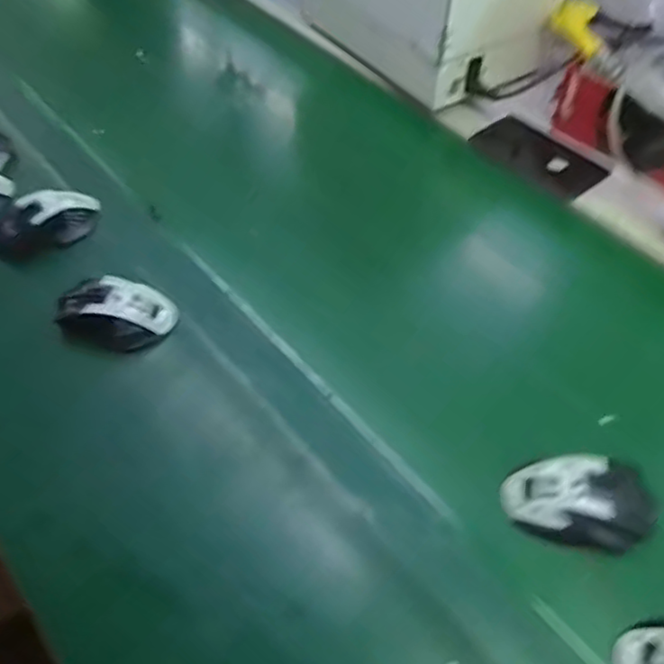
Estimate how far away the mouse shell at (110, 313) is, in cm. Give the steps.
Edge pixels: (59, 298), (173, 330)
Real size ≈ 11.7 cm
Apparent size = √((173 - 59)² + (330 - 298)²) = 118 px
Focal length ≈ 660 px
Distance from the camera = focal length · real size / apparent size = 660 · 11.7 / 118 = 65.4 cm
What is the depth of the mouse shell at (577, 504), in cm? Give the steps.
Edge pixels: (499, 486), (656, 516)
Real size ≈ 13.2 cm
Apparent size = √((656 - 499)² + (516 - 486)²) = 160 px
Distance from the camera = focal length · real size / apparent size = 660 · 13.2 / 160 = 54.5 cm
